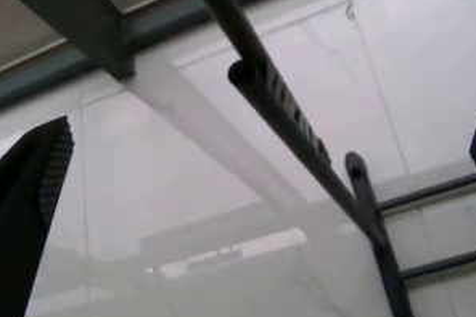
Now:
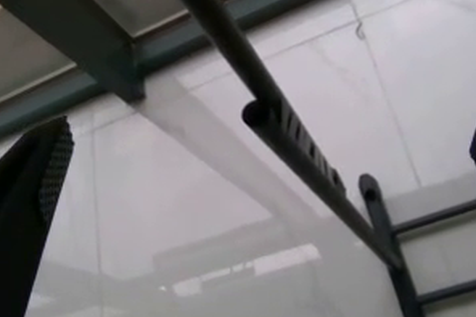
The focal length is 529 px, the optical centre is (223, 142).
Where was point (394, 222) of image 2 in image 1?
[379, 200]
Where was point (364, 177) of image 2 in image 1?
[350, 155]
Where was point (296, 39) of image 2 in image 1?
[286, 19]
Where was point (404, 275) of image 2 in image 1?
[387, 252]
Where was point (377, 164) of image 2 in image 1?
[363, 141]
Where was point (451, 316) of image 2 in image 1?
[431, 291]
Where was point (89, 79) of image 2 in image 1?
[79, 55]
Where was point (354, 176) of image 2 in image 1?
[340, 154]
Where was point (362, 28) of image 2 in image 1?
[352, 8]
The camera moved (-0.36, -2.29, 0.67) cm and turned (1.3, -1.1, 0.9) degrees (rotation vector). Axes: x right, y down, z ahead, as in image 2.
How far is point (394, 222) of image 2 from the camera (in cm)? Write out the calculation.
Same point in image 1: (379, 200)
Lens distortion: small
With the camera's turn undone = (379, 200) rotated by (-1.3, 1.1, -0.9) degrees = (392, 210)
Parallax in y = 210 - 222 = -12 px
Pixels from centre = 210 - 142 = 68 px
Depth = (focal length × move down - pixels from centre × move ahead) / parallax = (529 × (-2.29) - 68 × 0.67) / (-12) = (-1211.41 - 45.56) / (-12) = -1256.97 / (-12) = 104.7 cm
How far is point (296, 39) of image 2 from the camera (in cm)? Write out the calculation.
Same point in image 1: (286, 19)
Lens distortion: small
With the camera's turn undone = (286, 19) rotated by (-1.3, 1.1, -0.9) degrees = (294, 30)
Parallax in y = 30 - 39 = -9 px, too small to triangulate
Estimated depth ≈ 126.6 cm
